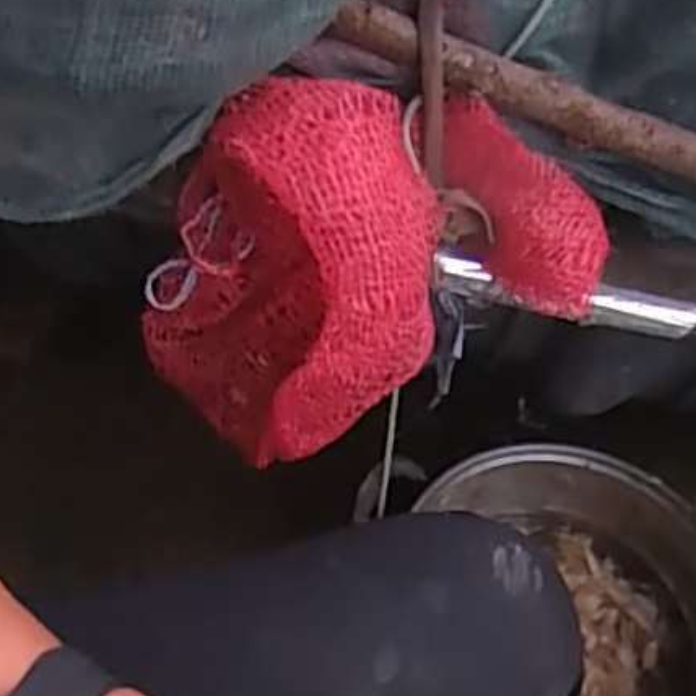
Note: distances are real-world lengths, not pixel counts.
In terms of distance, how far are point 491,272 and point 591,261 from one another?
0.181ft

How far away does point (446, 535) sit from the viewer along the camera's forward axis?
1.434 feet

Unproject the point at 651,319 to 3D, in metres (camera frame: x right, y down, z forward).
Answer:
(0.167, -0.016, 0.529)

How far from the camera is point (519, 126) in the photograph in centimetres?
50.5

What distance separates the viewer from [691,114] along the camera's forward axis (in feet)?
1.609

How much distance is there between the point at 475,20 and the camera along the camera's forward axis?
48.7cm

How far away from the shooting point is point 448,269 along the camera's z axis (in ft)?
1.741

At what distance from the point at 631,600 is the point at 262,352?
0.520 metres

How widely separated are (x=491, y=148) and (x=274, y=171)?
12.6 centimetres

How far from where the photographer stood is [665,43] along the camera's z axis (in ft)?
1.550

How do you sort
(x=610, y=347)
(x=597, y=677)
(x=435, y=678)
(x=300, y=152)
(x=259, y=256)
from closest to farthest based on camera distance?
(x=435, y=678)
(x=300, y=152)
(x=259, y=256)
(x=610, y=347)
(x=597, y=677)

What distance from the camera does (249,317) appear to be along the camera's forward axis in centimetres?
50.9

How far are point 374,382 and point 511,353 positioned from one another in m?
0.254

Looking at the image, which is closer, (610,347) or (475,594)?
(475,594)

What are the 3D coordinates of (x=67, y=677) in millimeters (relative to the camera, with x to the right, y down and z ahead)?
(-91, 107, 313)

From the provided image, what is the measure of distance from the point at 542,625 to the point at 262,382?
0.627 ft

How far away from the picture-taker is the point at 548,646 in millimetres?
417

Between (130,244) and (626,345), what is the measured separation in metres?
0.372

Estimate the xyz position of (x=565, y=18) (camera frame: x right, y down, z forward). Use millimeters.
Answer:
(111, -168, 489)

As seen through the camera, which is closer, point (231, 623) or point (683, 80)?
point (231, 623)

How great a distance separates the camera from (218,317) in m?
0.526

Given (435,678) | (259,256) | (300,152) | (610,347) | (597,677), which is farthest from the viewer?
(597,677)
